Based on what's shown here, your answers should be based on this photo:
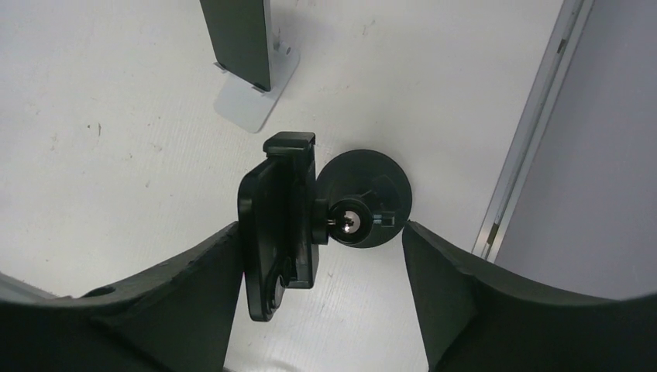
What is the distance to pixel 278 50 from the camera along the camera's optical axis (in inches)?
15.29

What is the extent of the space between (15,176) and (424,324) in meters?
0.568

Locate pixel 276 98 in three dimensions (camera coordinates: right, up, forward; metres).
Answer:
(-0.061, 0.106, 0.391)

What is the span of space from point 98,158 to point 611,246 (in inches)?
23.60

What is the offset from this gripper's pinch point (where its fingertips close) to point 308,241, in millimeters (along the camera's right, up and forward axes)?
(-9, -10, 26)

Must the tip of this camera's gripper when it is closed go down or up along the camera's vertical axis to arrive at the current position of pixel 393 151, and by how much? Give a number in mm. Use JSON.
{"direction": "up", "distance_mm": 61}

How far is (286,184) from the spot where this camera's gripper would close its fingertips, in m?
0.034

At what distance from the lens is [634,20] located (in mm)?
311

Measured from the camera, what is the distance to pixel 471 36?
1.207 feet

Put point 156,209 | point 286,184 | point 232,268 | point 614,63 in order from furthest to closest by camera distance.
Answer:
point 156,209, point 614,63, point 286,184, point 232,268

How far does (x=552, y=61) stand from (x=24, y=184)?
2.217ft

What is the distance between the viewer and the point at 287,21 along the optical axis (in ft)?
1.291

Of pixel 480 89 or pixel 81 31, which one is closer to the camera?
pixel 480 89

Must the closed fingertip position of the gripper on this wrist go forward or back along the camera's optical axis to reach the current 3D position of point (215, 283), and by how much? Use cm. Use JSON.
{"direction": "back", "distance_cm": 4.1}

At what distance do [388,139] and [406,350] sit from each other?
9.63 inches

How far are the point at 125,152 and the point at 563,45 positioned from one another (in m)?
0.536

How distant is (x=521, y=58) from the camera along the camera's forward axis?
0.363 m

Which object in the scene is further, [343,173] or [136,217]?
[136,217]

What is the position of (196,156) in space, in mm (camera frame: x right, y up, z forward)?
(-164, 40, 414)

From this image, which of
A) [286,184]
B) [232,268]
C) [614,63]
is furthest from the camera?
[614,63]

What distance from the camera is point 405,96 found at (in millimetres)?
378

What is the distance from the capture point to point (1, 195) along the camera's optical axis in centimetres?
45.3

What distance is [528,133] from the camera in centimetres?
36.8

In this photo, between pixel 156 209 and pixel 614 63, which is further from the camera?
pixel 156 209

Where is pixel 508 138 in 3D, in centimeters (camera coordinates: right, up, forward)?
(19.7, 5.6, 36.6)

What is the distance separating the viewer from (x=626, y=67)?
0.319 m

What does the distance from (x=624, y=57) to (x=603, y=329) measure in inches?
15.57
